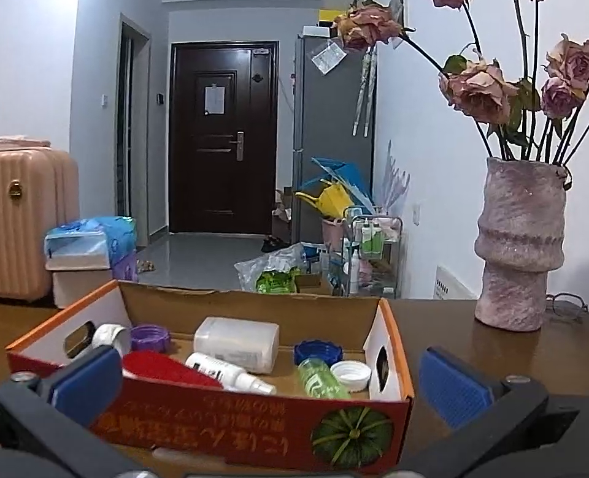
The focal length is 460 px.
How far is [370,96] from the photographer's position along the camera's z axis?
9.948ft

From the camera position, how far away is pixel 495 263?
0.594 meters

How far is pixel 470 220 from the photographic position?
1.333 m

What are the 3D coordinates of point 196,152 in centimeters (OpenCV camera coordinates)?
(-106.2, -94.2, 484.7)

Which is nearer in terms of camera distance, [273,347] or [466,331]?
[273,347]

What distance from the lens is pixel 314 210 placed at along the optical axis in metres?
3.211

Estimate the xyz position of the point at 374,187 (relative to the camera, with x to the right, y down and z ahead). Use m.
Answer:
(0.532, -0.343, 2.992)

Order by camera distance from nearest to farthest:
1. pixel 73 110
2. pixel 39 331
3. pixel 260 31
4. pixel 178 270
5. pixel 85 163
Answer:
pixel 39 331
pixel 73 110
pixel 85 163
pixel 178 270
pixel 260 31

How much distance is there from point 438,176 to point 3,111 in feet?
8.969

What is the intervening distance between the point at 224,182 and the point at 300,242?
6.994 feet

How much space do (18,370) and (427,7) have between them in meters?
1.918

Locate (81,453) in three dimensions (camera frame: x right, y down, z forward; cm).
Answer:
(-3.3, 3.4, 6.0)

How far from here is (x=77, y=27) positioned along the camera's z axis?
252.8 cm

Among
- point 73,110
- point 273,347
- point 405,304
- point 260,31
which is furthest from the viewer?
point 260,31

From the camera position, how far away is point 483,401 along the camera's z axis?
95mm

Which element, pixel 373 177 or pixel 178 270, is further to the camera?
pixel 178 270

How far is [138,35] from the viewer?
371.3 centimetres

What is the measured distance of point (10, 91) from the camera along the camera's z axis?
8.299 ft

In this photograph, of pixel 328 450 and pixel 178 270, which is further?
pixel 178 270

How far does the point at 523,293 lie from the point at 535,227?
9.7 centimetres

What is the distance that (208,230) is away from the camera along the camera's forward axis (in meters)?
5.028

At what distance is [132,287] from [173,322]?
0.221 ft

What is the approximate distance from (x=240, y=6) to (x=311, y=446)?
197.68 inches
